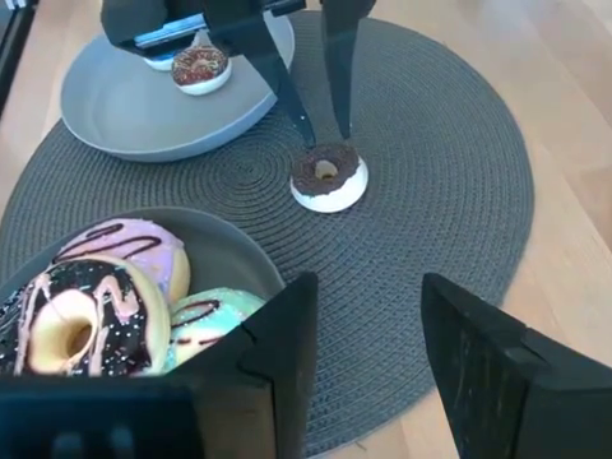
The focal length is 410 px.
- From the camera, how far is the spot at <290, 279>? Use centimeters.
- 24.6 centimeters.
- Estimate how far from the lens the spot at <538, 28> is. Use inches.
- Somewhere near 12.6 inches.
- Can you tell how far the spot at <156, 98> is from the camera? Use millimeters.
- Roughly 348 millimeters.
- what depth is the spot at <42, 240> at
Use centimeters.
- It's about 29.7 centimeters away.
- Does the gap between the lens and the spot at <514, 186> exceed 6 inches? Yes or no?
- Yes.
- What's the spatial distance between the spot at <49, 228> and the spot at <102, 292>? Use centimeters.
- 14.3 centimeters
